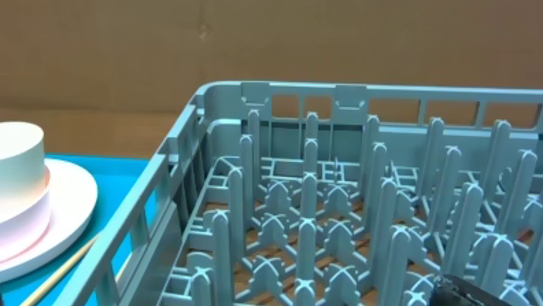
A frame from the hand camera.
Input: how far away is the spot at (498, 84) from the camera in this shot
Output: 0.571 m.
Input: Camera distance of the spot at (307, 153)?
Output: 0.418 m.
Input: Checking: how far is the spot at (498, 84) from the spot at (96, 224)?
Output: 0.490 m.
Input: Is the spot at (96, 224) nearer than 0.9 m to the camera or not?
Output: Yes.
